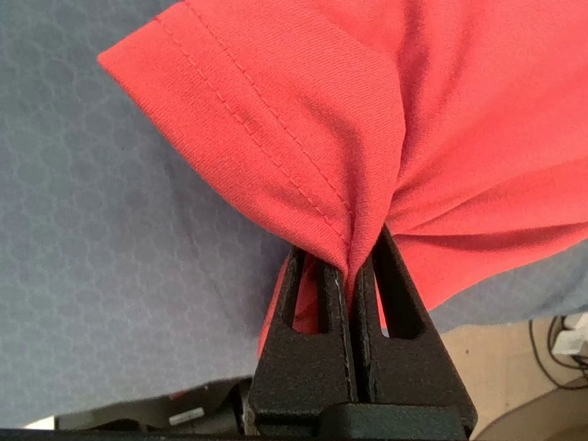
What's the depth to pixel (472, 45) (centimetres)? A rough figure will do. About 12 centimetres
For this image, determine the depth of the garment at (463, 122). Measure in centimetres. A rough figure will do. About 13 centimetres
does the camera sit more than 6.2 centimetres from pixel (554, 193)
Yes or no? Yes
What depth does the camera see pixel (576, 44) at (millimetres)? About 129 millimetres
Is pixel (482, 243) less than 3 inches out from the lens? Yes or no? No
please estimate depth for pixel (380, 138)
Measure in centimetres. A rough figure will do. About 11 centimetres
